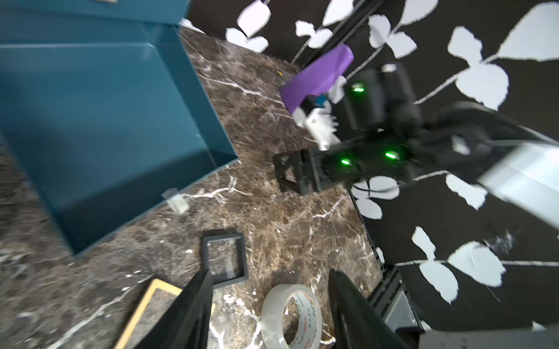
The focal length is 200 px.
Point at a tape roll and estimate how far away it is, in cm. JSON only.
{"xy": [309, 330], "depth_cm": 33.4}
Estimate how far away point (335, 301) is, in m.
0.08
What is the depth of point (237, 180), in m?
0.39
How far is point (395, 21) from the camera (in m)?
0.56
